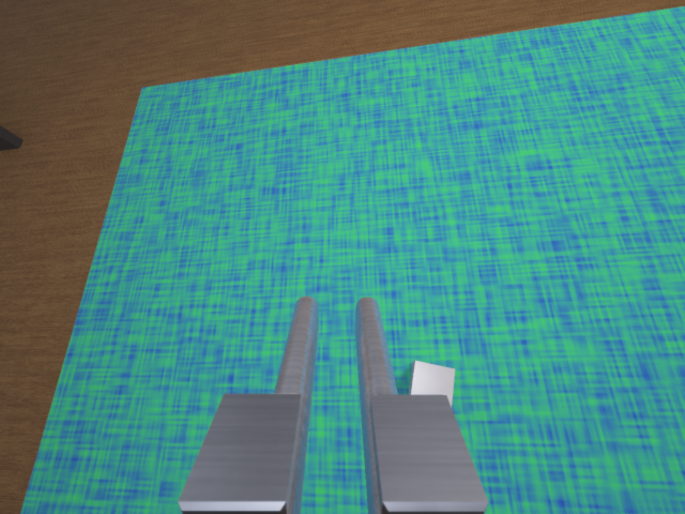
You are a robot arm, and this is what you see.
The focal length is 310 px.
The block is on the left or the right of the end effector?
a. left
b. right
b
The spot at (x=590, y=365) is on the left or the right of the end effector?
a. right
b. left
a
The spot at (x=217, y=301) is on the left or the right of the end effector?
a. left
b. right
a
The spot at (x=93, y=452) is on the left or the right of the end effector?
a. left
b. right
a
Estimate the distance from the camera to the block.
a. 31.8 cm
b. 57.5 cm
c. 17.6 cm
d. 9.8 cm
a
